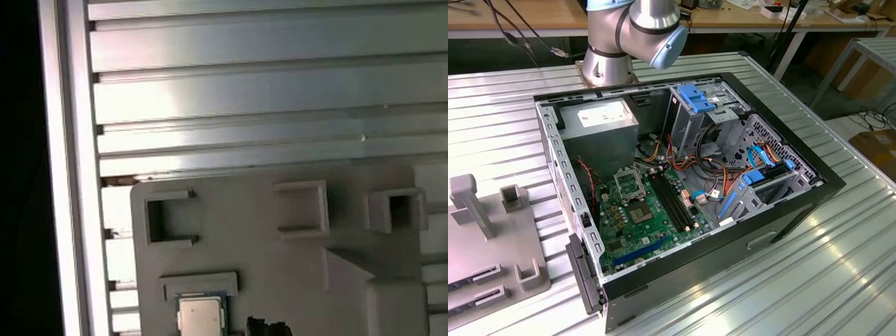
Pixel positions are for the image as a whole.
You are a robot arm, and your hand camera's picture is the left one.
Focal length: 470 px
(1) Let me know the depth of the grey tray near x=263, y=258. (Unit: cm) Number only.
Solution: 35.1
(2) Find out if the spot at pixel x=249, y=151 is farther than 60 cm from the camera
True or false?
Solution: false
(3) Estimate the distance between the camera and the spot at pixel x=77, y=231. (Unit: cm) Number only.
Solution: 36.3
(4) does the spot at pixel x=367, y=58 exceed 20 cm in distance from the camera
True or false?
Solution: true
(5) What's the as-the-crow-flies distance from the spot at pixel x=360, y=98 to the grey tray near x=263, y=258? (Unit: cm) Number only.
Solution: 14.5
